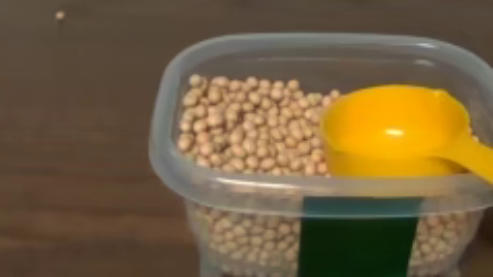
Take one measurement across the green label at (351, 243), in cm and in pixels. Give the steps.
Physical size: about 4.6 cm
Edge pixels: (300, 238), (411, 249)
Size in pixels = sqrt((411 - 300)^2 + (249 - 238)^2) = 112 px
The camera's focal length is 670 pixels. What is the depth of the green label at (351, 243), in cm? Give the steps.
Depth = focal length * physical size / size in pixels = 670 * 4.6 / 112 = 27.5 cm
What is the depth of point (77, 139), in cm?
38.8
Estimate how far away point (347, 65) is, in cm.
34.4
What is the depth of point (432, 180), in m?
0.256
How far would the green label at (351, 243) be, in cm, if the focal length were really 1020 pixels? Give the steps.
Depth = focal length * physical size / size in pixels = 1020 * 4.6 / 112 = 41.9 cm
